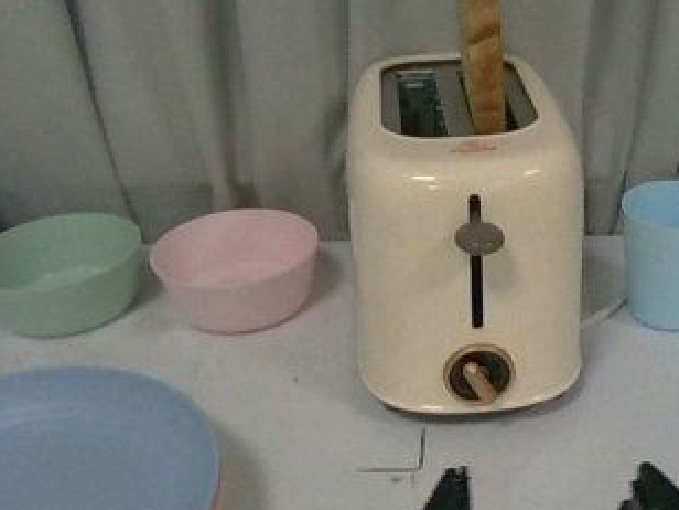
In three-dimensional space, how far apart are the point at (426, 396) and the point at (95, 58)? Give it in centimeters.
35.8 cm
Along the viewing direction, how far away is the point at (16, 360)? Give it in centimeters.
61.9 cm
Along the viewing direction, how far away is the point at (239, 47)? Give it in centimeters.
64.3 cm
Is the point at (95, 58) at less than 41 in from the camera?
yes
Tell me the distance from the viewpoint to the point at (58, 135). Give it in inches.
27.2 in
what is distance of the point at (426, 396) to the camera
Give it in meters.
0.492 m
